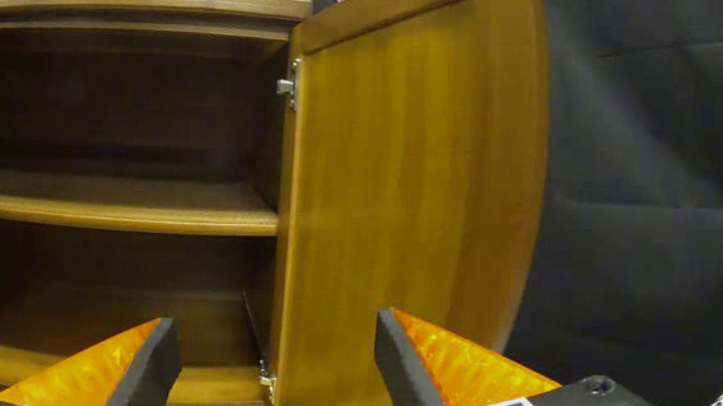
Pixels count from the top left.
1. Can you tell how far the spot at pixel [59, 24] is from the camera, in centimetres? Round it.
Around 28 cm.
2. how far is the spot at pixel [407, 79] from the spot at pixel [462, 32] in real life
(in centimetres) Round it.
Somewhere around 5 cm.
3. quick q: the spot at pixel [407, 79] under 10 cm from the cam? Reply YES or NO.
NO.
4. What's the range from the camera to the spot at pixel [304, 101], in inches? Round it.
15 in or so.
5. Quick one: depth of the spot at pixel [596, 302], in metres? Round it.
Roughly 0.83 m from the viewpoint.
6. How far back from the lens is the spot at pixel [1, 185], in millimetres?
That's 392 mm.
